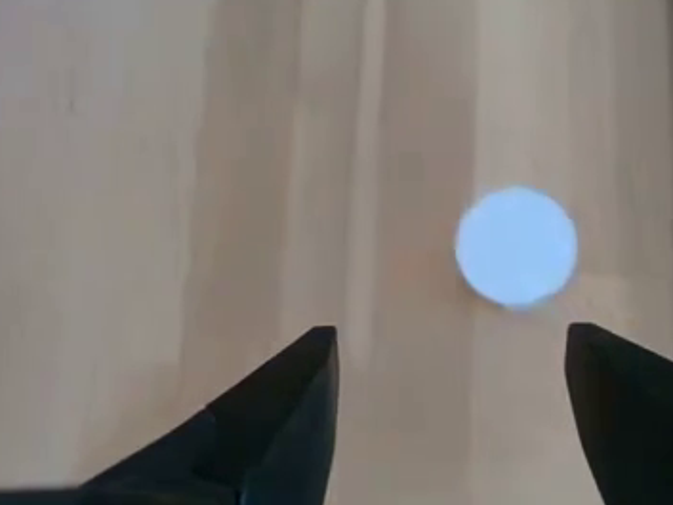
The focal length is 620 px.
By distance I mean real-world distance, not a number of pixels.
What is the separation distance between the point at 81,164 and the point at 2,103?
0.06m

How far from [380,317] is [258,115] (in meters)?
0.12

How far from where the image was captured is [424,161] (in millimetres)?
303

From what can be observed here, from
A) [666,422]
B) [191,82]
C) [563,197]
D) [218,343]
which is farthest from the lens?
[191,82]

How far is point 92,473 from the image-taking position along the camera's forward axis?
1.023 feet

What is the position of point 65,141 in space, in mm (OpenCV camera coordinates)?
(-143, -59, 343)

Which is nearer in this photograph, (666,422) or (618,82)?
(666,422)

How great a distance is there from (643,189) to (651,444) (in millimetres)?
238

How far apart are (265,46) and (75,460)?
9.05 inches

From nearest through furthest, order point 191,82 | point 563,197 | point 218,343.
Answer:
point 563,197, point 218,343, point 191,82

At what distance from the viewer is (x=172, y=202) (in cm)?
32.5

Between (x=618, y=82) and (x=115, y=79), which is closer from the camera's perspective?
(x=618, y=82)

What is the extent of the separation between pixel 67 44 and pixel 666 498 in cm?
36.6

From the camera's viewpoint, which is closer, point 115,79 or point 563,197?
point 563,197

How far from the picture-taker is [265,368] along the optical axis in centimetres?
8.9

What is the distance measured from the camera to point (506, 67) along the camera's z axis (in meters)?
0.30

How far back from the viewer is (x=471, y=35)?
0.31 m

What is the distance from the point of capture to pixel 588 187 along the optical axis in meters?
0.28

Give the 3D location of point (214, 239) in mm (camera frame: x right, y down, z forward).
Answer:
(-60, -7, 318)

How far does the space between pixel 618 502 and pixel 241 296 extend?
24.3cm

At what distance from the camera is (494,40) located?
12.02 inches

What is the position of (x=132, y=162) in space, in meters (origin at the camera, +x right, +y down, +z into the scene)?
(-0.106, -0.047, 0.333)

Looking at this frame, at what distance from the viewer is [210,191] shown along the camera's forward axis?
1.058 ft
